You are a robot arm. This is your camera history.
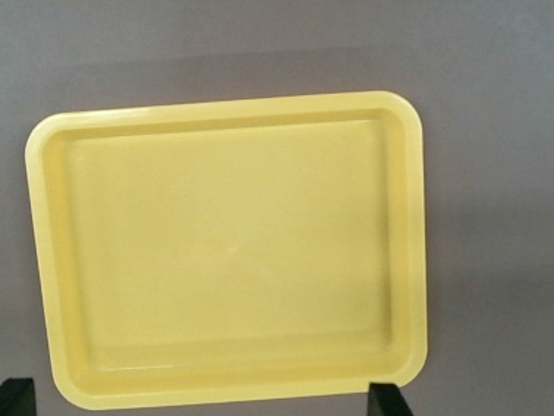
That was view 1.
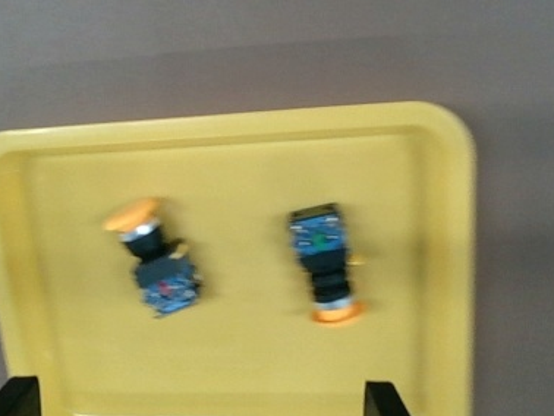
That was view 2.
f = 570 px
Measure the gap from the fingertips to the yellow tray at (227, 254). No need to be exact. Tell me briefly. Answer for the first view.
Looks like 14 inches.

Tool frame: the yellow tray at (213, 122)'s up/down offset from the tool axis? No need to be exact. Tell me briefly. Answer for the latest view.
3 inches up relative to the gripper axis.

